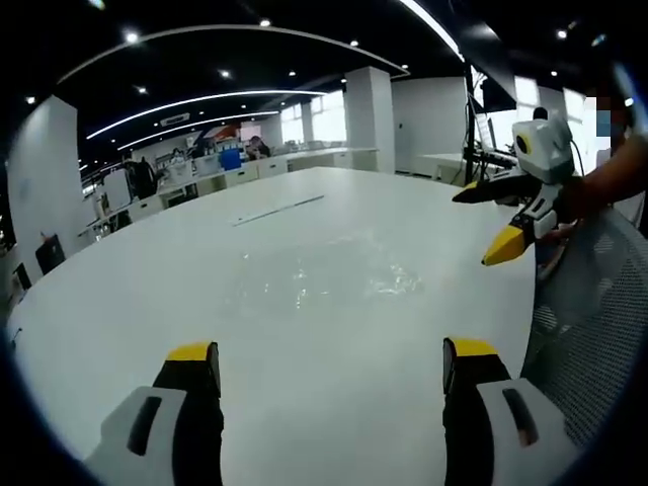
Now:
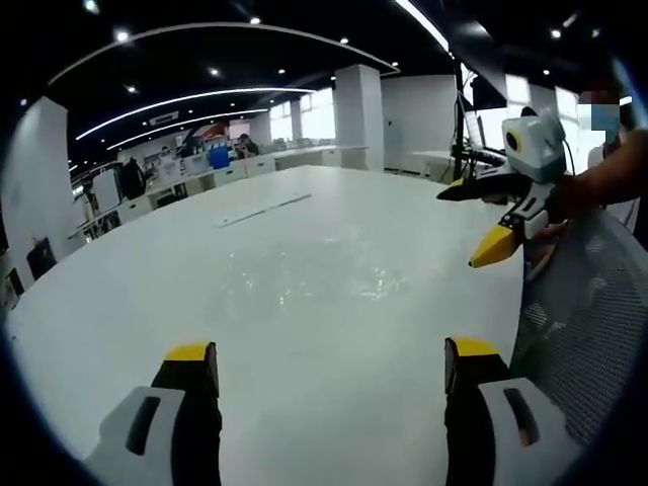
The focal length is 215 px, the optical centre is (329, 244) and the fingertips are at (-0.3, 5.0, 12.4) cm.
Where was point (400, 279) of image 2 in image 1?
[416, 279]
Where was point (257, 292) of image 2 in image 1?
[269, 291]
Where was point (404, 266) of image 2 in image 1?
[419, 266]
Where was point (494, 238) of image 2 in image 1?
[505, 238]
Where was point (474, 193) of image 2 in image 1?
[487, 196]
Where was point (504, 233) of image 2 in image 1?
[515, 233]
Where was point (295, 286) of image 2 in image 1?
[307, 286]
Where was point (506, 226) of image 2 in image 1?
[517, 226]
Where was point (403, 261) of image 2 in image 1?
[418, 261]
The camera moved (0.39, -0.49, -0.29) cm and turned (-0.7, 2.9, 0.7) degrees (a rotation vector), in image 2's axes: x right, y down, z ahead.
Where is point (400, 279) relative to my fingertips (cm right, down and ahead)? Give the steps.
Same point in image 1: (416, 279)
Lens distortion: small
Corrected for the turn = (416, 279) rotated by (0.7, -2.9, -0.7) degrees = (404, 275)
Parallax in x = 404 − 400 = 4 px, too small to triangulate
Estimated depth ≈ 26.8 cm
Right of the camera ≈ 9.3 cm
Down from the camera ≈ 4.6 cm
From the fingertips = (right, down, depth) − fingertips = (9.3, 4.6, 26.8) − (-0.3, 5.0, 12.4) = (9.6, -0.4, 14.4) cm
Would the fingertips close on that exact spot? no
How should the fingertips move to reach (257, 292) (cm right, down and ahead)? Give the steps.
Same point in image 1: (269, 291)
Lens distortion: small
Corrected for the turn = (269, 291) rotated by (0.7, -2.9, -0.7) degrees = (258, 290)
Parallax in y = 290 − 292 = -2 px, too small to triangulate
Estimated depth ≈ 26.2 cm
Right of the camera ≈ -9.3 cm
Down from the camera ≈ 6.2 cm
From the fingertips = (right, down, depth) − fingertips = (-9.3, 6.2, 26.2) − (-0.3, 5.0, 12.4) = (-9.0, 1.2, 13.8) cm
Would the fingertips close on that exact spot? no
